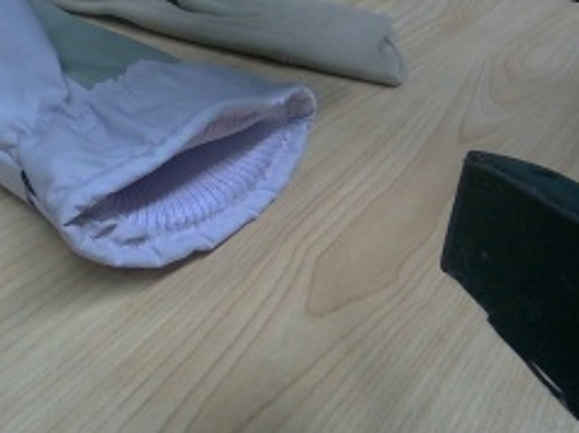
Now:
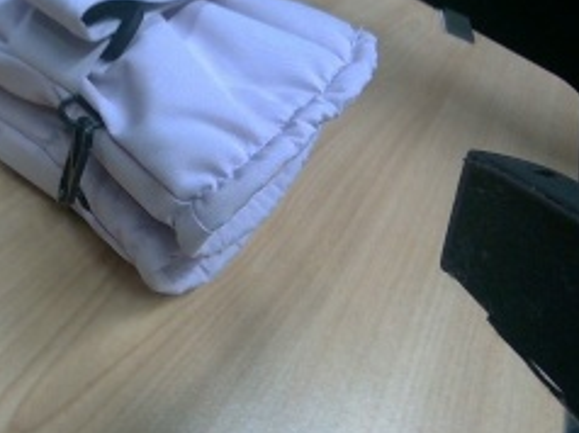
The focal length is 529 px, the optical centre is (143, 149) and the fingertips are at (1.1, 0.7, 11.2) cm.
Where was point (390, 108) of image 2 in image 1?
[561, 114]
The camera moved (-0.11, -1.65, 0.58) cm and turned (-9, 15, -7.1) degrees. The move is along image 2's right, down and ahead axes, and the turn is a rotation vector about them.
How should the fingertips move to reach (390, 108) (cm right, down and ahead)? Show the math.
Match in image 1: (561, 114)
Lens distortion: small
With the camera's turn undone = (561, 114) rotated by (9, -15, 7.1) degrees = (381, 78)
Disparity in y = 78 - 108 = -30 px
Pixels from centre = 78 - 149 = -71 px
Depth = (focal length * move down - pixels from centre * move ahead) / disparity = (529 * (-1.65) - (-71) * 0.58) / (-30) = (-872.85 - (-41.18)) / (-30) = -831.67 / (-30) = 27.7 cm
Right of the camera = (x - centre x) * depth / focal length = (390 - 143) * 27.7 / 529 = 12.9 cm
Down from the camera = (y - centre y) * depth / focal length = (108 - 149) * 27.7 / 529 = -2.1 cm
Offset = (right, down, depth) - fingertips = (12.9, -2.1, 27.7) - (1.1, 0.7, 11.2) = (11.8, -2.8, 16.5) cm
Is that point where the fingertips would close? no
